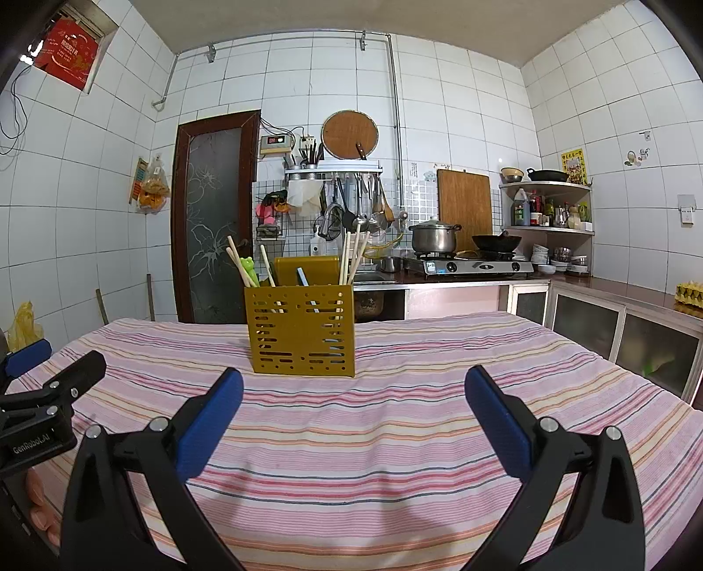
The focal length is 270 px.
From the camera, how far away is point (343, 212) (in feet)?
4.975

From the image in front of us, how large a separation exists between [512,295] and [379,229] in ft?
2.866

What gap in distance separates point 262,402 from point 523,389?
323mm

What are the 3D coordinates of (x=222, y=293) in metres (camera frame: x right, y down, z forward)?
(-0.876, 0.036, 1.679)

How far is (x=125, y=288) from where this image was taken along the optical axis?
1.293 metres

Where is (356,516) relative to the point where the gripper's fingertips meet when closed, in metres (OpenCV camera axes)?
(0.001, 0.125, 0.011)

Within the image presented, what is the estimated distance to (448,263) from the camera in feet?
4.121

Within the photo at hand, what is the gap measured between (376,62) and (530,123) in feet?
4.736

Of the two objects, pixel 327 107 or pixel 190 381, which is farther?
pixel 327 107

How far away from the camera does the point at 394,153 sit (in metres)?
1.625

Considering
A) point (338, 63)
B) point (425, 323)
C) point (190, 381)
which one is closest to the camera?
point (190, 381)

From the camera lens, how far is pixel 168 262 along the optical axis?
1.583 meters

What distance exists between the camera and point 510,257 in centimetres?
140.0

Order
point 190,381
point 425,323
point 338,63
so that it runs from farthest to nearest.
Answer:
point 338,63
point 425,323
point 190,381

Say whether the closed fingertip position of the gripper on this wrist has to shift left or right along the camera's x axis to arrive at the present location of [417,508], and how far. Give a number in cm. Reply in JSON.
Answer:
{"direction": "right", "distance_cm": 4.6}

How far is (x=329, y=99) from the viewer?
4.977 ft

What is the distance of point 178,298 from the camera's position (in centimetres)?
163.8

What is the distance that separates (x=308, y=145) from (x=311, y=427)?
166.6cm

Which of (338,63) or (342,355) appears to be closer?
(342,355)

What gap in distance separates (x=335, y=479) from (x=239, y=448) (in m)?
0.098

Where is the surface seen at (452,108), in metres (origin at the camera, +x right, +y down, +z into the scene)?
(0.752, -1.357, 1.610)

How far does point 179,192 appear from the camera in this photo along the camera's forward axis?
4.978 feet

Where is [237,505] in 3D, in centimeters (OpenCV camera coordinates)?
(-8.6, 16.3, 14.0)

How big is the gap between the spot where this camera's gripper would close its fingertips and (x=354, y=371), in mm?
259

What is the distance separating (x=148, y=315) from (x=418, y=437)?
2.030 meters

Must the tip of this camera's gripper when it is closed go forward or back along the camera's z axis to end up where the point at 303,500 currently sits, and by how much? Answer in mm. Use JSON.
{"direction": "forward", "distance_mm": 26}

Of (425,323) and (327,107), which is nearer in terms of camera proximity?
(425,323)
